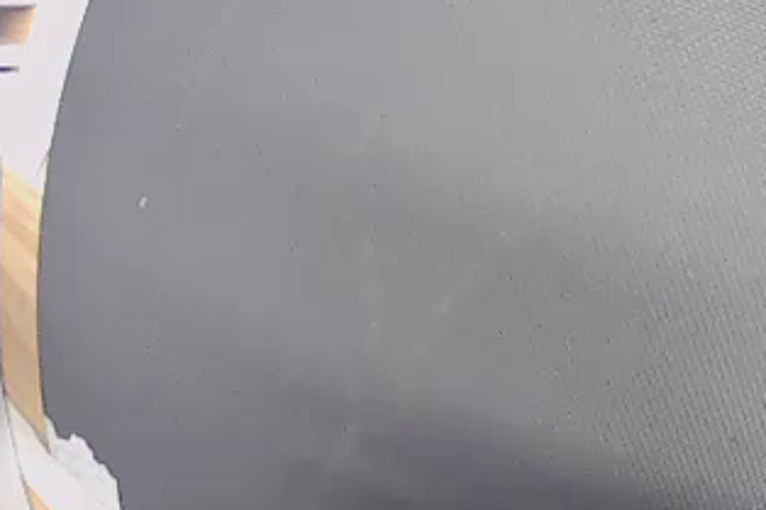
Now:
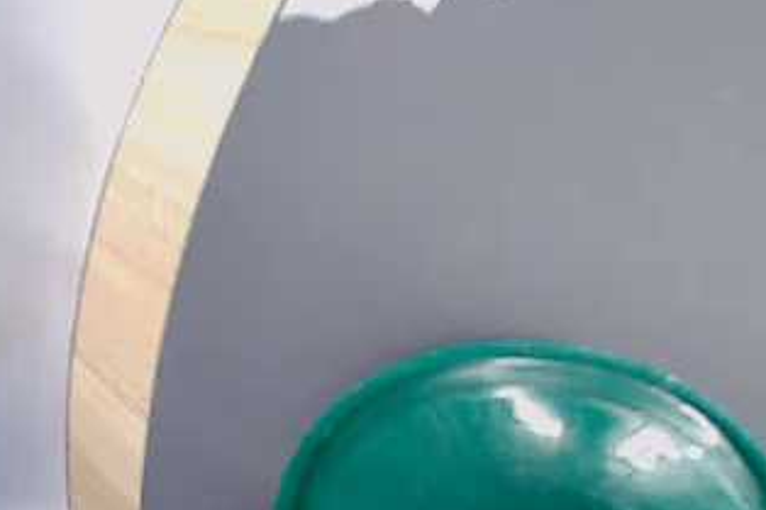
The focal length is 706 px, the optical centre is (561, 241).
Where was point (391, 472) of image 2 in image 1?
out of view
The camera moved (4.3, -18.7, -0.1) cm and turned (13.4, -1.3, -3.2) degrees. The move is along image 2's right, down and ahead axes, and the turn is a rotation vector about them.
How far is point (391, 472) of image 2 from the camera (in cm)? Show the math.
Same point in image 1: out of view, so can't triangulate
Estimated depth ≈ 9.8 cm
